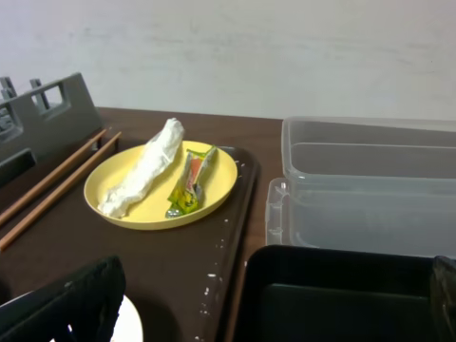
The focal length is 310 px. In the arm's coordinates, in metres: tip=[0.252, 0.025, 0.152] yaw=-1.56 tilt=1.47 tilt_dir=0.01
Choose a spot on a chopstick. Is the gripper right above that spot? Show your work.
Chopstick: pixel (70, 180)
Where the gripper would land: below the picture
Gap right in the picture ≈ -0.261 m
Gap up in the picture ≈ 0.265 m
Picture right, in the arm's axes = (cos(yaw), sin(yaw)) = (cos(-1.56), sin(-1.56)) = (0.011, -1.000)
Picture up, in the arm's axes = (-sin(yaw), cos(yaw)) = (1.000, 0.011)
Move = gap right × picture right + gap up × picture up = -0.261 × (0.011, -1.000) + 0.265 × (1.000, 0.011) = (0.262, 0.264) m
Goal = tip + move = (0.252, 0.025) + (0.262, 0.264) = (0.514, 0.289) m
Distance to move = √(0.262² + 0.264²) = 0.372 m
Lined up (within 0.02 m)? 0.372 ≥ 0.02, so no
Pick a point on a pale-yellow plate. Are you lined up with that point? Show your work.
Pale-yellow plate: pixel (144, 218)
Where the gripper would land: below the picture
Gap right in the picture ≈ -0.147 m
Gap up in the picture ≈ 0.209 m
Picture right, in the arm's axes = (cos(yaw), sin(yaw)) = (cos(-1.56), sin(-1.56)) = (0.011, -1.000)
Picture up, in the arm's axes = (-sin(yaw), cos(yaw)) = (1.000, 0.011)
Move = gap right × picture right + gap up × picture up = -0.147 × (0.011, -1.000) + 0.209 × (1.000, 0.011) = (0.207, 0.149) m
Goal = tip + move = (0.252, 0.025) + (0.207, 0.149) = (0.459, 0.174) m
Distance to move = √(0.207² + 0.149²) = 0.255 m
Lined up (within 0.02 m)? 0.255 ≥ 0.02, so no
